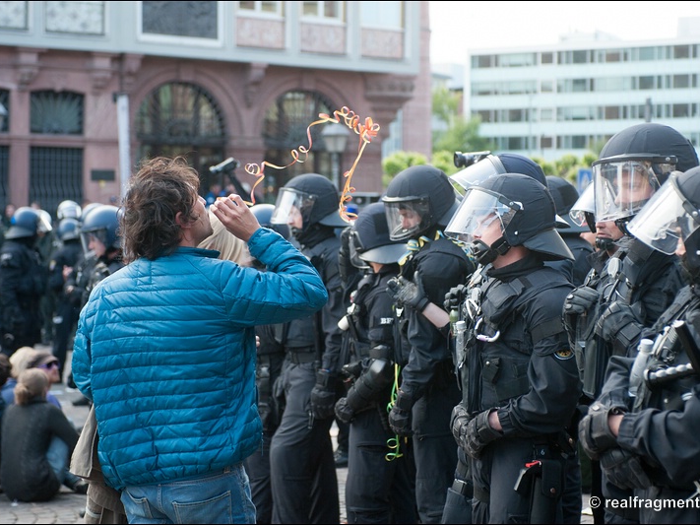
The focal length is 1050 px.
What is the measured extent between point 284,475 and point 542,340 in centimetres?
254

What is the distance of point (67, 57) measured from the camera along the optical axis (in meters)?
24.9

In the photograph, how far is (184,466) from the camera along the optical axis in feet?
11.7

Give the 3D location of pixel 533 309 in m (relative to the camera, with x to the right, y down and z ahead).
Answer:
(0.78, 0.20, 4.45)

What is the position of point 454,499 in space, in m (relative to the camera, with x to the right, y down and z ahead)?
(0.48, 1.09, 4.84)

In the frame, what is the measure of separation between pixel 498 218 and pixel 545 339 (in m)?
0.60

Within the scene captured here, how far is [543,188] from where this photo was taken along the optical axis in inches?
189

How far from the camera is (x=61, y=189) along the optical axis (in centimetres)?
2530

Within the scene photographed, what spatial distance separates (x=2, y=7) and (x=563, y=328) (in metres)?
22.4

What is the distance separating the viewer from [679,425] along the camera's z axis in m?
3.02

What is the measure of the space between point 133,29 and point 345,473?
18905 millimetres

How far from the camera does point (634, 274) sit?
4.17 m

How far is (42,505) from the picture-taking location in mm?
7850

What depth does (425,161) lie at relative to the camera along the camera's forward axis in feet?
120

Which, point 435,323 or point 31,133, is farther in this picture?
point 31,133

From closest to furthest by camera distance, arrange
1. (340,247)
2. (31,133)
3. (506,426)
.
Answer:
(506,426) → (340,247) → (31,133)

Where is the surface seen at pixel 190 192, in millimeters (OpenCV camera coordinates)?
(-573, -251, 3768)

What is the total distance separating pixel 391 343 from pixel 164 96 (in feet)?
71.0

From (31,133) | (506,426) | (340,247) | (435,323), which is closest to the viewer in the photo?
(506,426)

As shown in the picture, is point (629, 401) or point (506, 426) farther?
point (506, 426)

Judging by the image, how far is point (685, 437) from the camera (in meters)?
3.00

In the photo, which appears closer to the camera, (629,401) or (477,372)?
(629,401)

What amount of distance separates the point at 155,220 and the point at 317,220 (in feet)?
11.3
